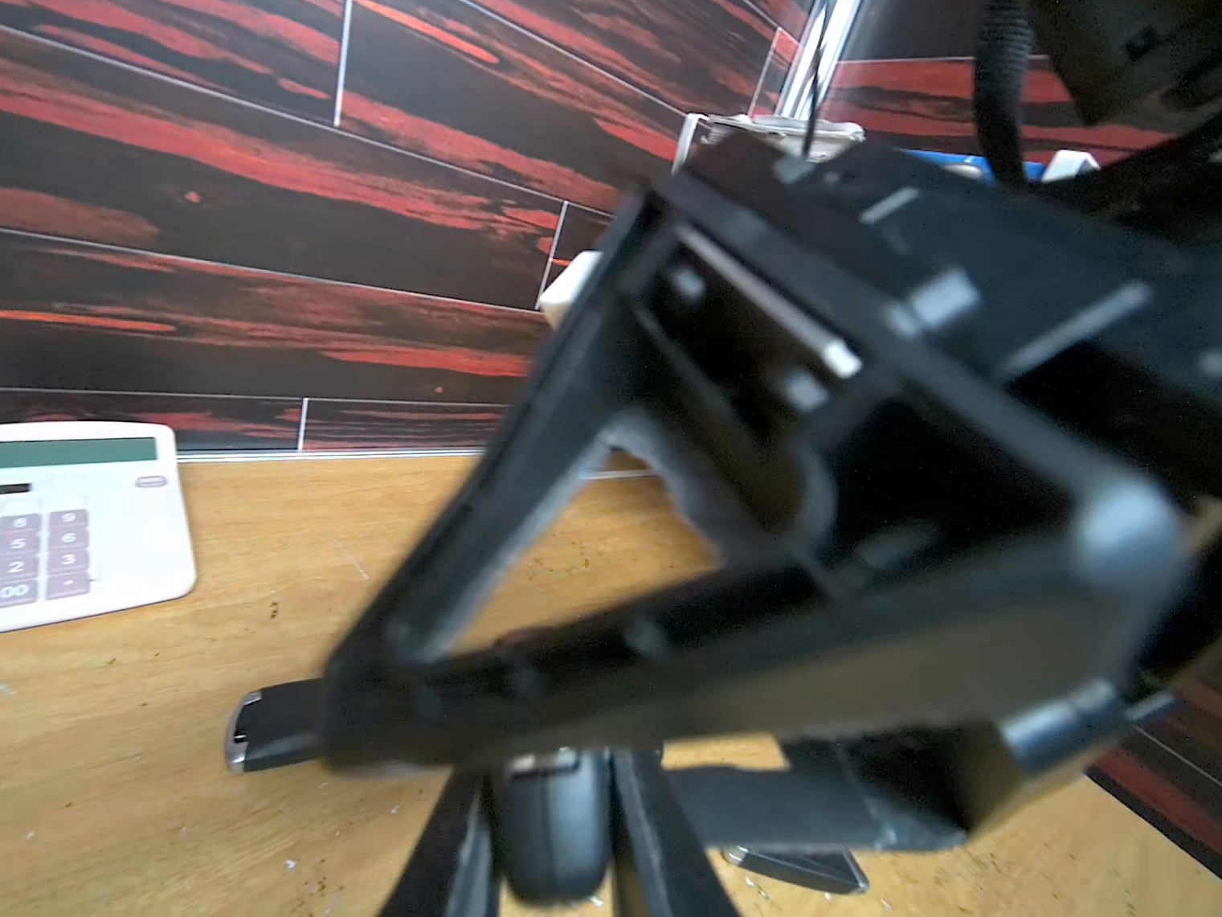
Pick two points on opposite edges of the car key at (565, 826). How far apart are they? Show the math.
Real size ~ 1.4 cm
Edge pixels: (500, 830), (609, 825)
Size in the image = sqrt((609 - 500)**2 + (830 - 825)**2) = 109 px
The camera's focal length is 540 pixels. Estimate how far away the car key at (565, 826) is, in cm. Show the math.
Depth = focal length * real size / size in the image = 540 * 1.4 / 109 = 6.9 cm
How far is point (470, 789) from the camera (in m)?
0.077
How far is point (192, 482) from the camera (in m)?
0.421
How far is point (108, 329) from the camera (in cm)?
41.8
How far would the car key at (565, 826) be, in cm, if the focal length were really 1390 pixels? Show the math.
Depth = focal length * real size / size in the image = 1390 * 1.4 / 109 = 17.9 cm
